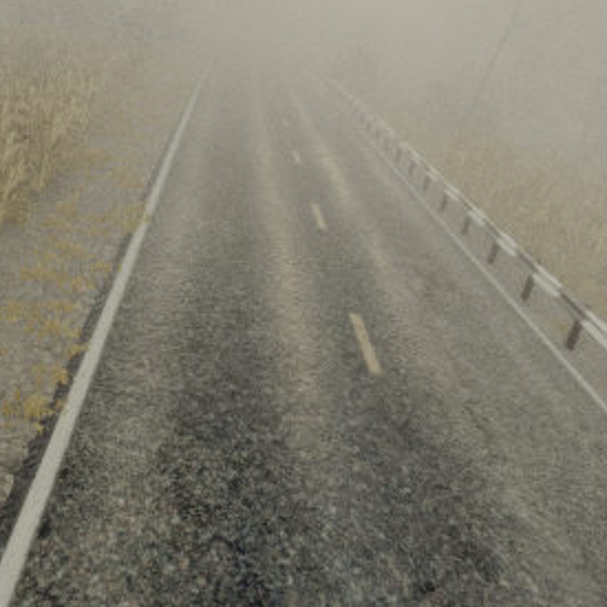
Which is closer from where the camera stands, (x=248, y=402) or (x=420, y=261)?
(x=248, y=402)

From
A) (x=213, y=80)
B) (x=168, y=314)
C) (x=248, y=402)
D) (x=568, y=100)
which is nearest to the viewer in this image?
(x=248, y=402)

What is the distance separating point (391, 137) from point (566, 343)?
48.4ft

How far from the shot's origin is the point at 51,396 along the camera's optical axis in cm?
760

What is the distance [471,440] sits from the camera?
9089mm

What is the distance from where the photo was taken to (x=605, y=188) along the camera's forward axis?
25476 millimetres

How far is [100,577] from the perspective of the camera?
5621mm

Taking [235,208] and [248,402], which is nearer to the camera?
[248,402]

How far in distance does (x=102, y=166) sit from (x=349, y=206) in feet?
19.9

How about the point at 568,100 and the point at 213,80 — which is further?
the point at 568,100

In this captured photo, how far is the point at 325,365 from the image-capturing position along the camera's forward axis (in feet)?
31.6

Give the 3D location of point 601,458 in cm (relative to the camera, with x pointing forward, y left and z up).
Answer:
(984, -355, -178)

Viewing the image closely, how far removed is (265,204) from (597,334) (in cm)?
690

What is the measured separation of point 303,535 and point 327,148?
60.7 feet

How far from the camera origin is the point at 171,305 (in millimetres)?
9981

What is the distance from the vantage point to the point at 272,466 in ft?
24.3

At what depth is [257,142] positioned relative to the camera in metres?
21.6

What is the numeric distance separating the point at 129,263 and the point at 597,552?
6.98m

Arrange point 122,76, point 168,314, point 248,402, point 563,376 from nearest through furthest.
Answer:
point 248,402
point 168,314
point 563,376
point 122,76

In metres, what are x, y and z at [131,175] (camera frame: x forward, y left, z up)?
(15.79, 4.04, 2.99)

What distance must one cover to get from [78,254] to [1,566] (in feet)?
20.7

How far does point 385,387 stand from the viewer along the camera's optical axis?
31.4 ft
